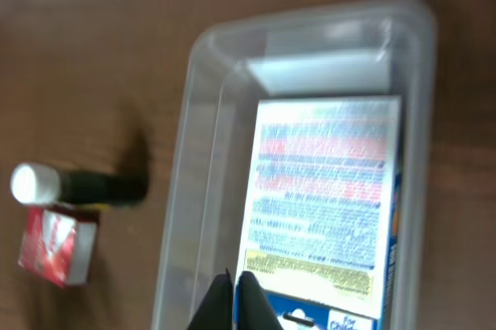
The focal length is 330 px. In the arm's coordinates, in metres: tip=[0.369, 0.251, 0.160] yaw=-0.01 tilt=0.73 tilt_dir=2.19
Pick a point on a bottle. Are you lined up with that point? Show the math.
Bottle: pixel (46, 186)
Going straight down, the gripper lands at: (330, 258)
Error right in the image ~ -0.196 m
Error up in the image ~ 0.050 m
Image right, in the arm's axes = (cos(yaw), sin(yaw)) = (cos(-0.01), sin(-0.01)) = (1.000, -0.010)
Image up, in the arm's axes = (-sin(yaw), cos(yaw)) = (0.010, 1.000)
Move = error right * image right + error up * image up = -0.196 * (1.000, -0.010) + 0.050 * (0.010, 1.000) = (-0.196, 0.052) m
Goal = tip + move = (0.369, 0.251) + (-0.196, 0.052) = (0.173, 0.303) m
Length of the move = sqrt((-0.196)**2 + 0.052**2) = 0.203 m
Lined up (within 0.02 m)? 0.203 >= 0.02, so no
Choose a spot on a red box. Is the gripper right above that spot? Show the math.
Red box: pixel (59, 237)
Going straight down, the gripper lands at: (330, 258)
Error right in the image ~ -0.276 m
Error up in the image ~ 0.007 m
Image right, in the arm's axes = (cos(yaw), sin(yaw)) = (cos(-0.01), sin(-0.01)) = (1.000, -0.010)
Image up, in the arm's axes = (-sin(yaw), cos(yaw)) = (0.010, 1.000)
Move = error right * image right + error up * image up = -0.276 * (1.000, -0.010) + 0.007 * (0.010, 1.000) = (-0.276, 0.010) m
Goal = tip + move = (0.369, 0.251) + (-0.276, 0.010) = (0.093, 0.261) m
Length of the move = sqrt((-0.276)**2 + 0.010**2) = 0.276 m
Lined up (within 0.02 m)? 0.276 >= 0.02, so no
